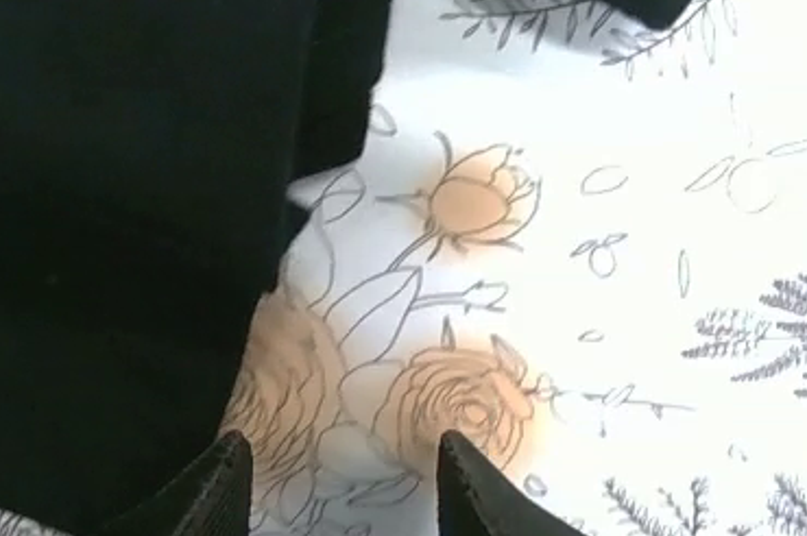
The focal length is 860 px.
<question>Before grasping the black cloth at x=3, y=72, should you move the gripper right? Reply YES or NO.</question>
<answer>NO.</answer>
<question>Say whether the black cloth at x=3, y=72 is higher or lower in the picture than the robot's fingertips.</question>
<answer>Higher.</answer>
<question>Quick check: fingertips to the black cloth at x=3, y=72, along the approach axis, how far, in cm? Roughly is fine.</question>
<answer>4</answer>
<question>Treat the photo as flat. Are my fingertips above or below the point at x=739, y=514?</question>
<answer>Above.</answer>
